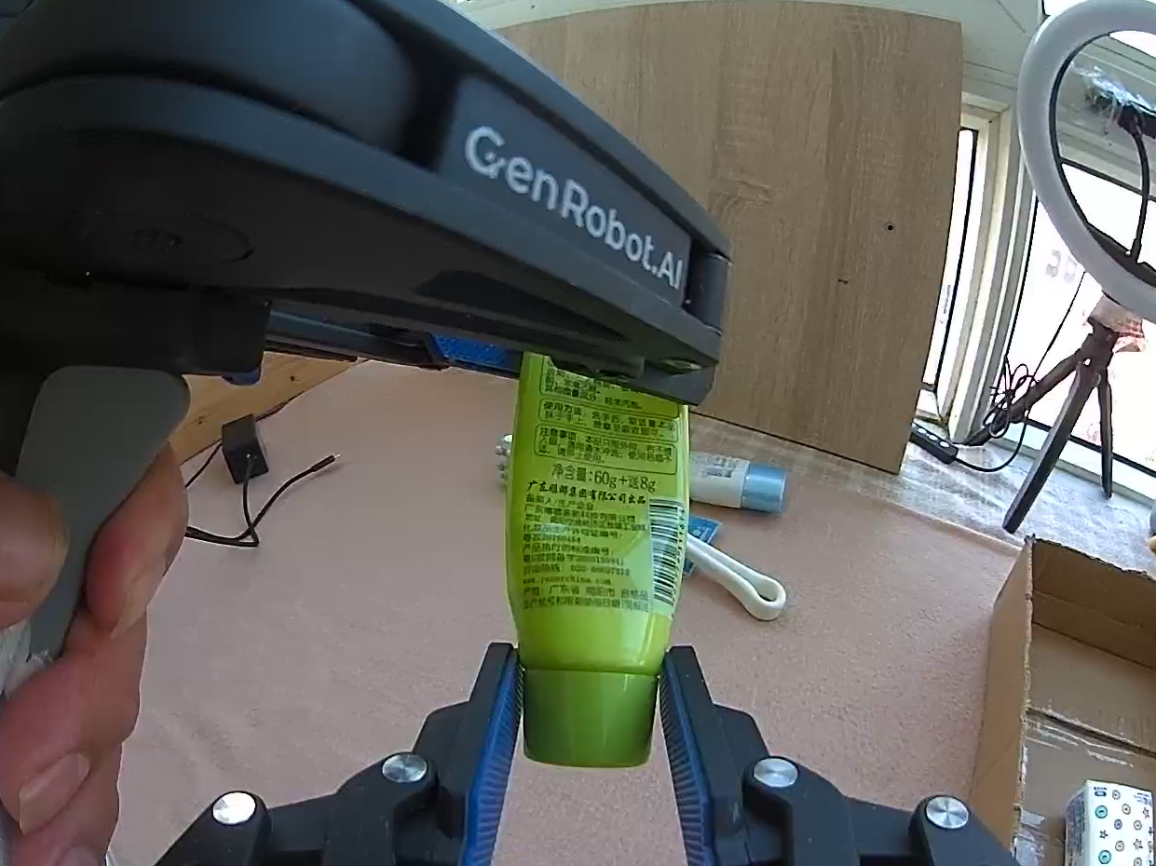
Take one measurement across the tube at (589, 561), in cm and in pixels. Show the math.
True size: about 3.7 cm
Endpoints: (505, 561), (685, 561)
Apparent size = 685 - 505 = 180 px
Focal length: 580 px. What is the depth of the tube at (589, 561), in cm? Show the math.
Depth = focal length * true size / apparent size = 580 * 3.7 / 180 = 11.9 cm
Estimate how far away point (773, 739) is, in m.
0.27
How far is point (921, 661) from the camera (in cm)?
29.7
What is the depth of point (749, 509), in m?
0.42
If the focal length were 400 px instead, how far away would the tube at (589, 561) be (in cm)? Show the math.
Depth = focal length * true size / apparent size = 400 * 3.7 / 180 = 8.2 cm
